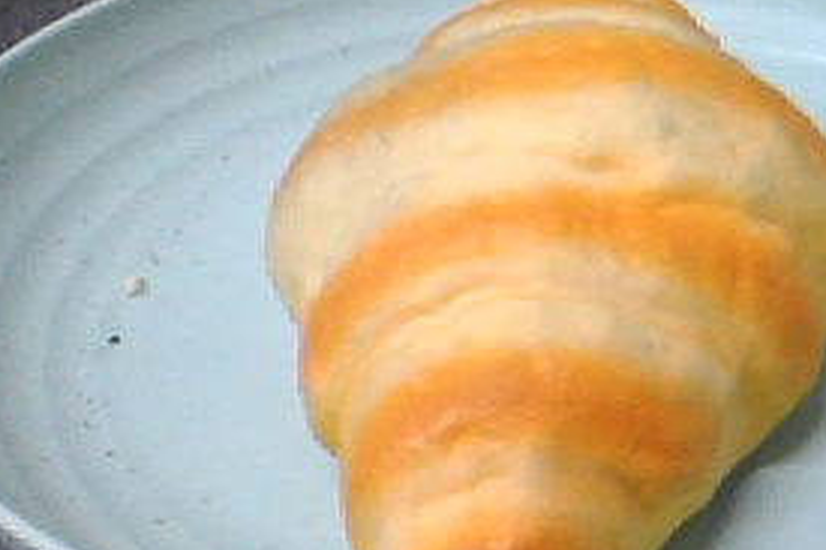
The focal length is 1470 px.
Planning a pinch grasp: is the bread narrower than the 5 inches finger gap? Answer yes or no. yes
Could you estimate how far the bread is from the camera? 6.9 inches
